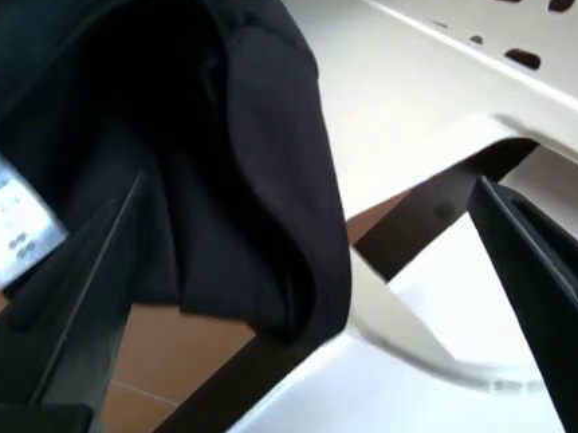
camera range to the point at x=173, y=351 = 0.55 m
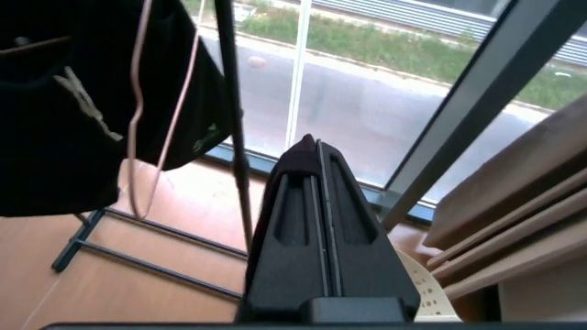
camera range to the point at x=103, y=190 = 0.67 m
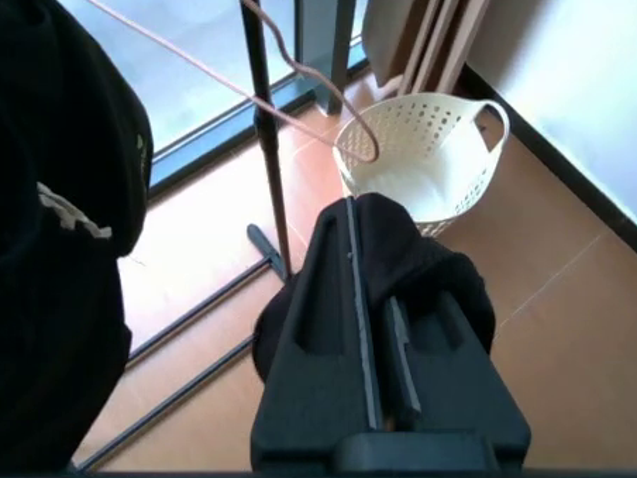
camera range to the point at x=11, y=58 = 0.42 m
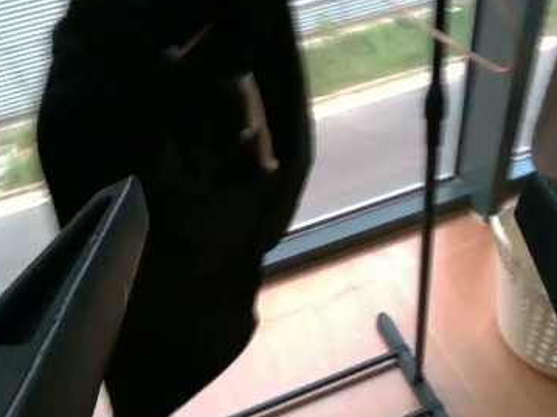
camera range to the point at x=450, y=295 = 1.40 m
